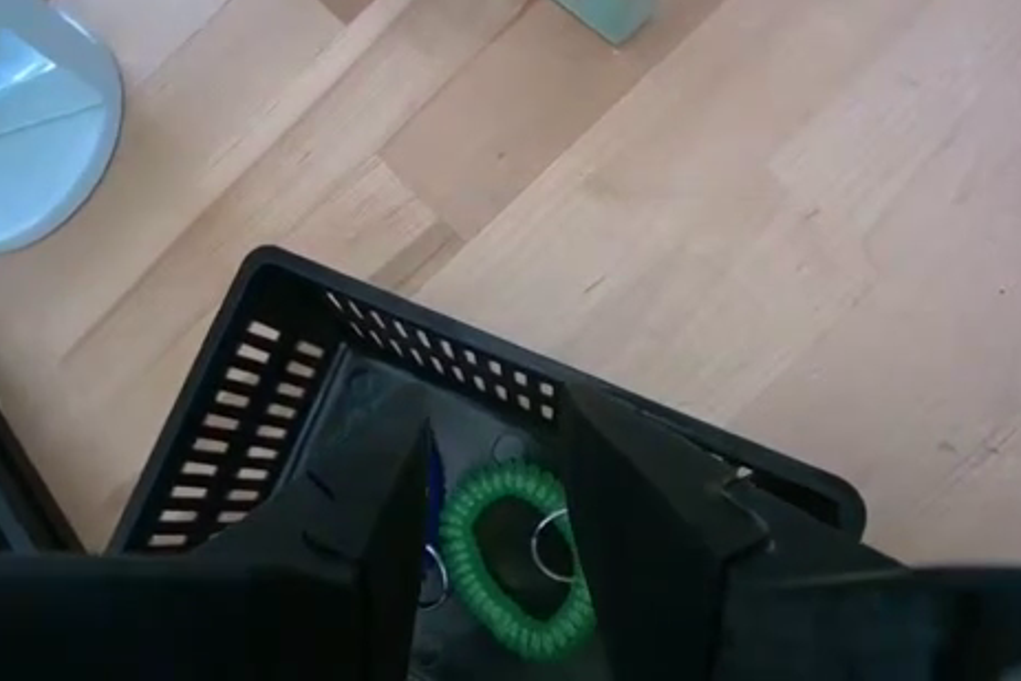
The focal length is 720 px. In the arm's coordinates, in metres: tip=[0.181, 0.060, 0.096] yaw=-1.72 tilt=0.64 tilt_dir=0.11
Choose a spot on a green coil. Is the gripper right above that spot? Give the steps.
Green coil: pixel (536, 638)
Where the gripper would land: (532, 449)
Offset right in the image: about 0.000 m
Offset up in the image: about -0.051 m
Image right, in the arm's axes = (cos(yaw), sin(yaw)) = (cos(-1.72), sin(-1.72)) = (-0.149, -0.989)
Image up, in the arm's axes = (-sin(yaw), cos(yaw)) = (0.989, -0.149)
Move = offset right * image right + offset up * image up = 0.000 * (-0.149, -0.989) + (-0.051) * (0.989, -0.149) = (-0.050, 0.008) m
Target = tip + move = (0.181, 0.060) + (-0.050, 0.008) = (0.131, 0.068) m
Length of the move = sqrt((-0.050)^2 + 0.008^2) = 0.051 m
Lined up (within 0.02 m)? 0.051 >= 0.02, so no
